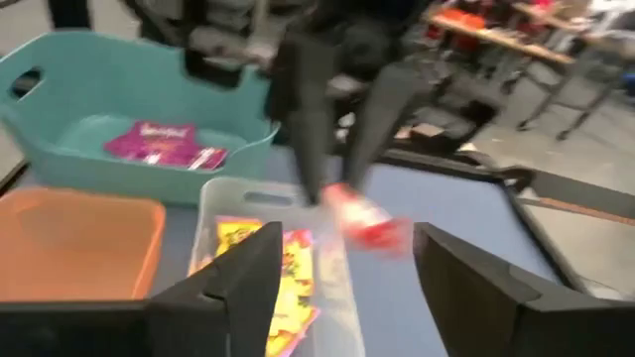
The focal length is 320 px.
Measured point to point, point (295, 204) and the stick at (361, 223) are 258 mm apart.
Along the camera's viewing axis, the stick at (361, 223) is 112 mm out.
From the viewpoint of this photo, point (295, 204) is 365 mm away.
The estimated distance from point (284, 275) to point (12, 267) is 241 mm.
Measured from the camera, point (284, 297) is 303 mm away.
